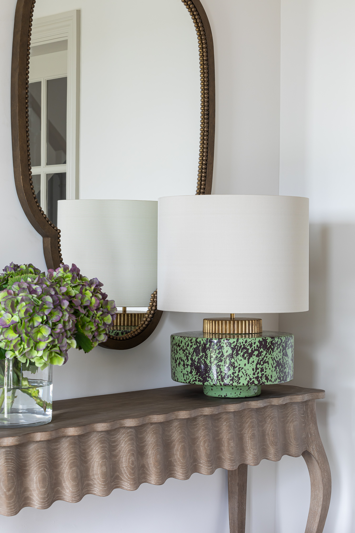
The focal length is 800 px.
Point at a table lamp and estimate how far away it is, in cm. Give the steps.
Pixel: (232, 284)
Edges: (231, 396), (235, 194)
Apparent size = sqrt((235 - 231)^2 + (396 - 194)^2) = 202 px
True size: about 52.5 cm
Distance from the camera = focal length * true size / apparent size = 800 * 52.5 / 202 = 207.9 cm
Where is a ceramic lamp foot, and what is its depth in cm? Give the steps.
Pixel: (231, 391)
Edges: (203, 390), (261, 391)
Apparent size = sqrt((261 - 203)^2 + (391 - 390)^2) = 58 px
True size: about 15.8 cm
Distance from the camera = focal length * true size / apparent size = 800 * 15.8 / 58 = 217.9 cm
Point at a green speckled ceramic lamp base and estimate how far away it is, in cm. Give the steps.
Pixel: (232, 361)
Edges: (170, 360), (293, 361)
Apparent size = sqrt((293 - 170)^2 + (361 - 360)^2) = 123 px
True size: about 32.7 cm
Distance from the camera = focal length * true size / apparent size = 800 * 32.7 / 123 = 212.7 cm
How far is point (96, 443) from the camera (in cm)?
190.2
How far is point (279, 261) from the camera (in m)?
2.08
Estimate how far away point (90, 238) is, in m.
2.19
